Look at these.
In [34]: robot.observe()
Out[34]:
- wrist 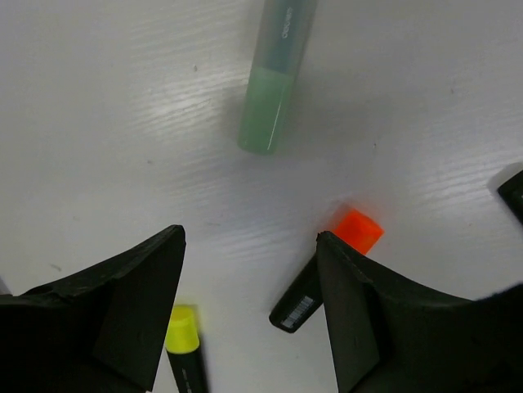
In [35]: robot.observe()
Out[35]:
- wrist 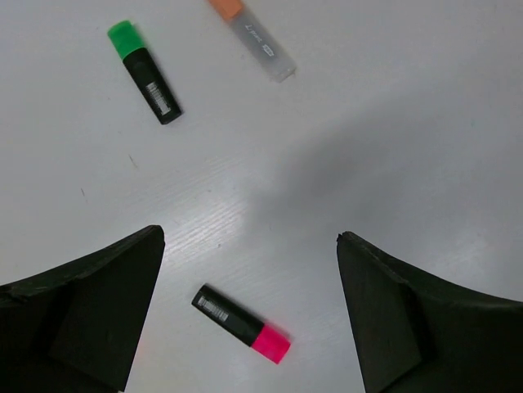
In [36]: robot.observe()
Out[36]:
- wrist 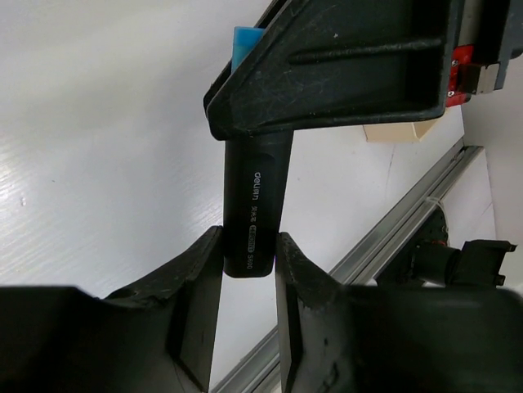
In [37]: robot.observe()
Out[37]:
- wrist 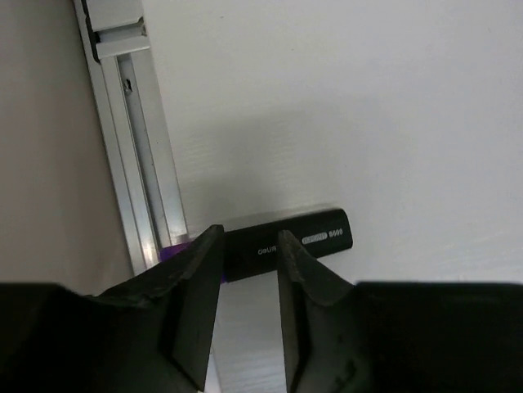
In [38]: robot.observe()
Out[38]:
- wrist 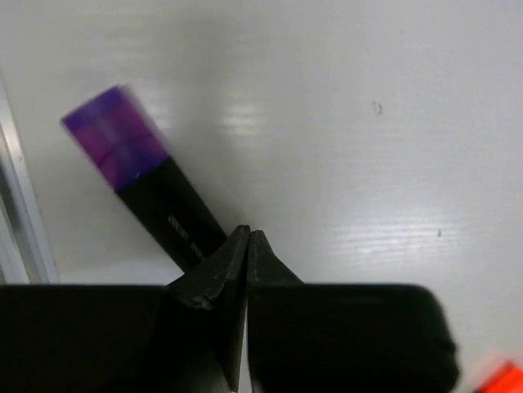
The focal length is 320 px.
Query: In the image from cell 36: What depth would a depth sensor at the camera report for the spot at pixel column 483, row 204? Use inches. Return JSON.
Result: {"estimate_in": 26.1}
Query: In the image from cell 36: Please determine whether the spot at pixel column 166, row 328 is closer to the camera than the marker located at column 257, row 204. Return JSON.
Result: {"estimate": true}
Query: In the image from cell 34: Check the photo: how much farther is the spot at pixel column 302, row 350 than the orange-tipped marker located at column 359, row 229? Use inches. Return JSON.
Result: {"estimate_in": 2.3}
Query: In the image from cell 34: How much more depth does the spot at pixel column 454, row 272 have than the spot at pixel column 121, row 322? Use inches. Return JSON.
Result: {"estimate_in": 5.5}
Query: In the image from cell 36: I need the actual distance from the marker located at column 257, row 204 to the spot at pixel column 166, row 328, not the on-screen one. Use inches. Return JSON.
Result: {"estimate_in": 3.2}
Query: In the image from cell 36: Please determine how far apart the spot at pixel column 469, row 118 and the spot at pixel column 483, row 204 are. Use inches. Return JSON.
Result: {"estimate_in": 7.2}
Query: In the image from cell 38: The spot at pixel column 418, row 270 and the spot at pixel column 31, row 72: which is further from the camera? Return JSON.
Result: {"estimate": "spot at pixel column 418, row 270"}
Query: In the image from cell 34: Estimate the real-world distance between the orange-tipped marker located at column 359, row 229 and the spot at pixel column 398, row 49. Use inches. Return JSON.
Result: {"estimate_in": 4.2}
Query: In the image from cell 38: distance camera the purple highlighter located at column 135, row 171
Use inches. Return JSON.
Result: {"estimate_in": 4.9}
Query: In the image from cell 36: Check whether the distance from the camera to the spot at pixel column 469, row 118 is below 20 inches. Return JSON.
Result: {"estimate": false}
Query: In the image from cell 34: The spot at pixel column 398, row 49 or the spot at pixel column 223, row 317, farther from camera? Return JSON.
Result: {"estimate": "spot at pixel column 223, row 317"}
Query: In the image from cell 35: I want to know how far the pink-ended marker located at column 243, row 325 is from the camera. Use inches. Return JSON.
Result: {"estimate_in": 12.3}
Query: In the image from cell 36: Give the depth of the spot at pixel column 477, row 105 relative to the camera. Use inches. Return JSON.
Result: {"estimate_in": 23.8}
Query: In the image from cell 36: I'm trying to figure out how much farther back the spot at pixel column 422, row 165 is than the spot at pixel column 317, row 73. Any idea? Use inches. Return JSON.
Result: {"estimate_in": 16.4}
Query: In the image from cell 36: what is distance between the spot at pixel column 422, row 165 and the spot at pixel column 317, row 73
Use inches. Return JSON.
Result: {"estimate_in": 19.0}
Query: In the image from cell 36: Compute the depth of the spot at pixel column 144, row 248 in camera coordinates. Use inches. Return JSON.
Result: {"estimate_in": 10.9}
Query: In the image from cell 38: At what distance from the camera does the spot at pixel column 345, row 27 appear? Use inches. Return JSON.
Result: {"estimate_in": 5.5}
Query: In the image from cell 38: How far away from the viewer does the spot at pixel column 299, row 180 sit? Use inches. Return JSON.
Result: {"estimate_in": 6.2}
